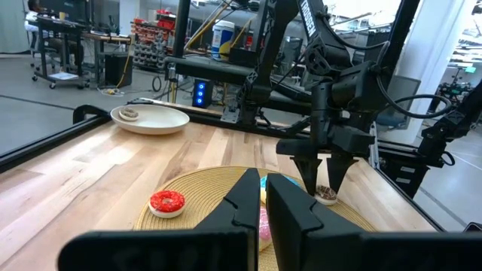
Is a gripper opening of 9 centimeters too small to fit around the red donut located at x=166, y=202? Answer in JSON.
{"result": false}
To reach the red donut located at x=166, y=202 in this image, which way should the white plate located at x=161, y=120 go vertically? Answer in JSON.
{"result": "down"}
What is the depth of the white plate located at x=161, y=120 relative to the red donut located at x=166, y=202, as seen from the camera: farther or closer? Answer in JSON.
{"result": "farther"}
